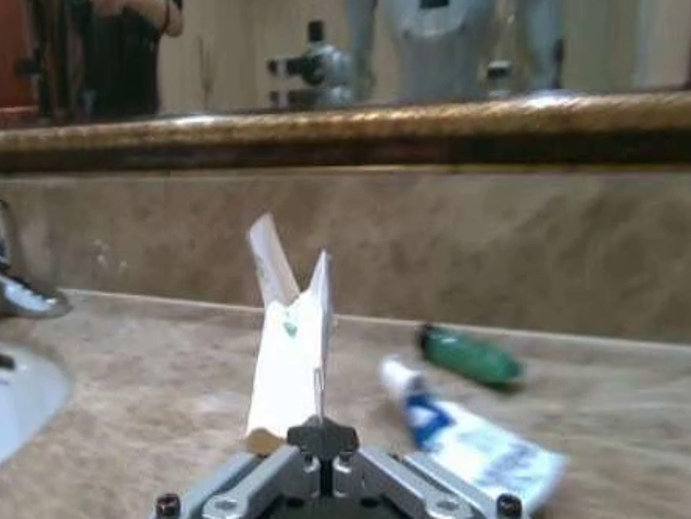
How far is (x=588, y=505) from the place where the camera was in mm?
333

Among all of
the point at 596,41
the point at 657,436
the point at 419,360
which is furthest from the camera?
the point at 596,41

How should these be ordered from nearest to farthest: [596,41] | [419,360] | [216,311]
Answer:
[419,360], [216,311], [596,41]

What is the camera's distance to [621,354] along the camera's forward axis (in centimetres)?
50.4

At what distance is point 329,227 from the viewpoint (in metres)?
0.58

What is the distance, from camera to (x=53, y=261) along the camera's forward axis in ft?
2.29

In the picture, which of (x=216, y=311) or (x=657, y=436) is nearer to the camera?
(x=657, y=436)

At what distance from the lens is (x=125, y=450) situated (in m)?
0.38

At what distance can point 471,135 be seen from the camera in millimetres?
519

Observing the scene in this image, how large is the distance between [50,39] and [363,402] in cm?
154.6

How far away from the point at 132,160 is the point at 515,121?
45.3cm

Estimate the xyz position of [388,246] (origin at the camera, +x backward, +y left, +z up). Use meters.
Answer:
(-0.567, -0.046, 0.011)

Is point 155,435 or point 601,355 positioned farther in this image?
point 601,355

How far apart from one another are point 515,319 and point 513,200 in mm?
93

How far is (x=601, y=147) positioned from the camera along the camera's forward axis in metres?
0.50

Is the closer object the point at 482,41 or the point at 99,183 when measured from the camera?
the point at 99,183

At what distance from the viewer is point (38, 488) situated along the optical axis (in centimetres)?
34.6

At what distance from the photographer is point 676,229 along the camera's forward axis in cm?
49.5

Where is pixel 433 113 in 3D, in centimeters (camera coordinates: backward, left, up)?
(-52.2, -8.7, 10.9)

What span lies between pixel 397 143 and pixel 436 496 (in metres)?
0.42

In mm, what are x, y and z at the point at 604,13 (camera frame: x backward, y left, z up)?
(-2520, -1205, 865)

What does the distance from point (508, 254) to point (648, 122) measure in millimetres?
145

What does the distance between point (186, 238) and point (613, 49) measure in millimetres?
2474
